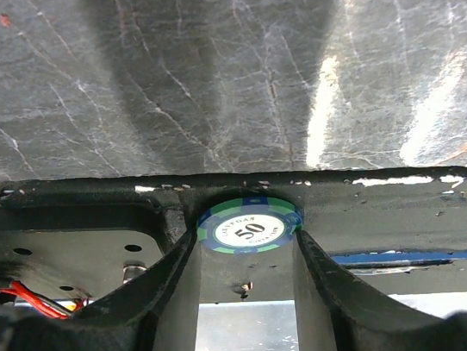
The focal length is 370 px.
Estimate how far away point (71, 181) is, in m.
0.12
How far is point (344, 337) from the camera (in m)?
0.06
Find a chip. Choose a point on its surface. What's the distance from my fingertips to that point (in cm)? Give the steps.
Where the fingertips would meet: at (248, 236), depth ≈ 14.9 cm
Chip: at (245, 226), depth ≈ 13.4 cm
Forward = object depth - fingertip depth = 13.4 - 14.9 = -1.5 cm
Right of the fingertips ≈ -0.1 cm
Down from the fingertips ≈ -0.5 cm
Straight-line distance = sqrt(forward^2 + right^2 + down^2) = sqrt((-1.5)^2 + (-0.1)^2 + (-0.5)^2) = 1.6 cm
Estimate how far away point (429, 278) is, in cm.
19.4
